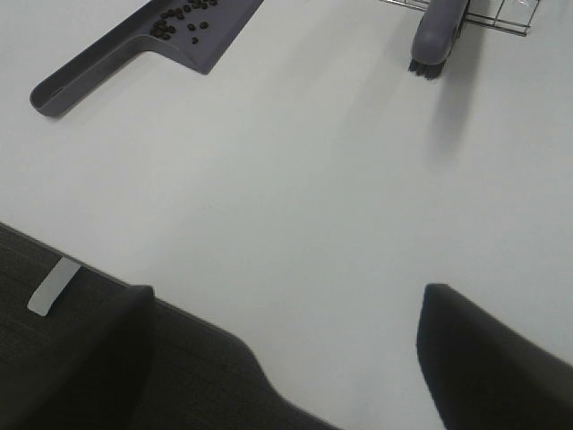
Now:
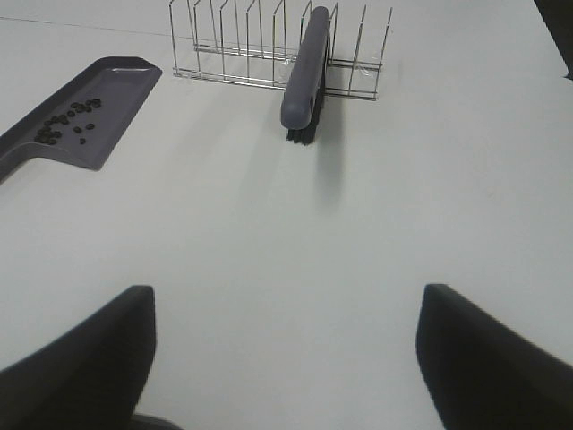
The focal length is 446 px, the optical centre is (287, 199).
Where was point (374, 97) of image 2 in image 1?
[525, 31]
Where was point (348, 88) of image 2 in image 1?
[495, 16]
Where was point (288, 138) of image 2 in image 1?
[411, 68]
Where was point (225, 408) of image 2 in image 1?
[295, 344]
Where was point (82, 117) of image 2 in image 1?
[197, 14]
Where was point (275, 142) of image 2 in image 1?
[394, 72]
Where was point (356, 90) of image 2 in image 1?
[505, 20]
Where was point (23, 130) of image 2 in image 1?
[140, 20]
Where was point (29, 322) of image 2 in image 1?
[127, 218]
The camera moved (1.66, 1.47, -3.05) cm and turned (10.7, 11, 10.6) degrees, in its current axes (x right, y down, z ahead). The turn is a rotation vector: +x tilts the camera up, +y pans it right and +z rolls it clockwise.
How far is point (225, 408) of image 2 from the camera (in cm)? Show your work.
Match in image 1: (295, 344)
Lens distortion: small
Without the rotation = (295, 344) rotated by (-10.7, -11, -10.6) degrees = (243, 449)
Parallax in y = 449 - 408 = 41 px
Pixels from centre = 449 - 199 = 250 px
Depth = (focal length · move down - pixels from centre · move ahead) / parallax = (446 · 1.47 - 250 · (-3.05)) / 41 = (655.62 - (-762.5)) / 41 = 1418.12 / 41 = 34.6 cm
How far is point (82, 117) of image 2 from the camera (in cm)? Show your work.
Match in image 1: (197, 14)
Lens distortion: small
Without the rotation = (197, 14) rotated by (-10.7, -11, -10.6) degrees = (85, 124)
Parallax in y = 124 - 117 = 7 px, too small to triangulate
Depth by eye ≈ 58.3 cm
